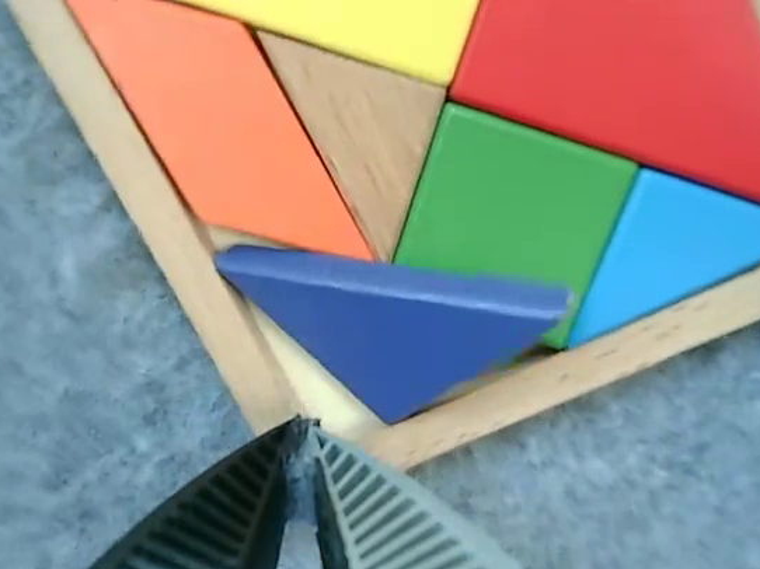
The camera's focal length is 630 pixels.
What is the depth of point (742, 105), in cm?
10.4
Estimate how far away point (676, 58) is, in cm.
10.3
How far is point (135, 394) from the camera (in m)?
0.139
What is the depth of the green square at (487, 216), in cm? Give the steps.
Physical size ≈ 3.4 cm
Endpoints: (417, 191), (599, 256)
Apparent size = √((599 − 417)² + (256 − 191)²) = 193 px
Depth = focal length × physical size ÷ apparent size = 630 × 3.4 ÷ 193 = 11.1 cm
